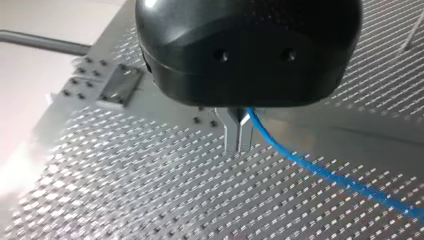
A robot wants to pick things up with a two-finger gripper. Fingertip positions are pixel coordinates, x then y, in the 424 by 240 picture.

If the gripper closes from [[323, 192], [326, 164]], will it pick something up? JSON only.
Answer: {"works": true}

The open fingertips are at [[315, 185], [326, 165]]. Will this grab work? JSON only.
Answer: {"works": true}

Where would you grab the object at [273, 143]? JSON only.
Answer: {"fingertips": [[302, 177], [309, 159]]}

